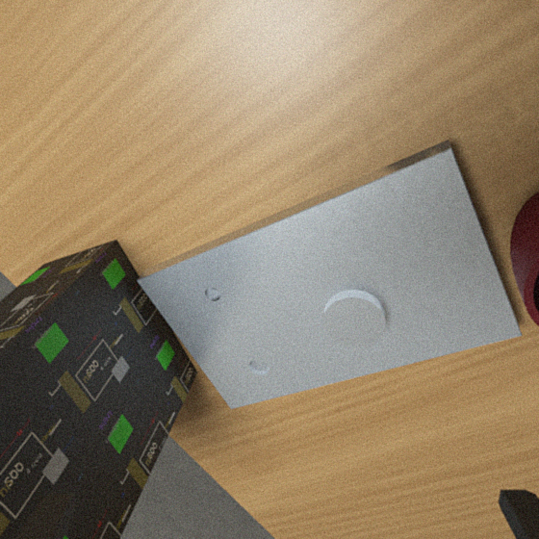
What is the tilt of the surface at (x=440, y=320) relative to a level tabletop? 0°.
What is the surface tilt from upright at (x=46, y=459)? 0°.
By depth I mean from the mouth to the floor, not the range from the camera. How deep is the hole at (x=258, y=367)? 0.4 cm.
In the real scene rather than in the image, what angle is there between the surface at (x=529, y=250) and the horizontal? 89°.
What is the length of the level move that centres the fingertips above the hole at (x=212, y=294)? 8.8 cm.
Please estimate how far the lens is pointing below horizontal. 57°.
